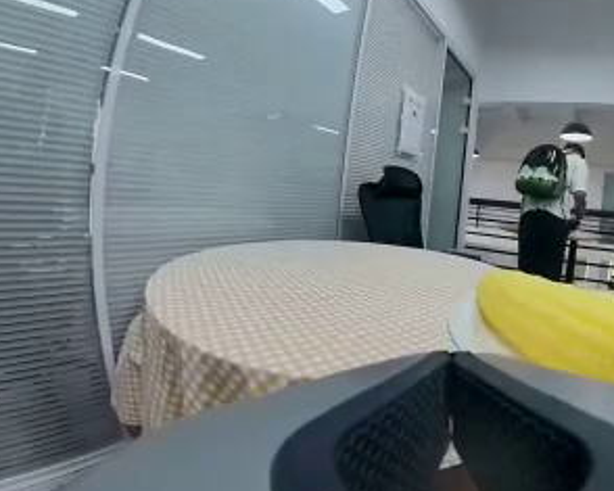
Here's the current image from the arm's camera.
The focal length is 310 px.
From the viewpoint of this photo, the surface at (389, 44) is 1.58 m away.
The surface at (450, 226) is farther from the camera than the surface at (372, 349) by 2.30 m.
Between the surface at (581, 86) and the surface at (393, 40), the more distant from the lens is the surface at (581, 86).
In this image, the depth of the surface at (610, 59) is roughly 1.60 m.
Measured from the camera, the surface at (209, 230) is 1.16 m away.
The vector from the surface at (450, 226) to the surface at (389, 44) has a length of 1.80 m.
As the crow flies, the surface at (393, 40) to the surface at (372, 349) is 1.81 m.
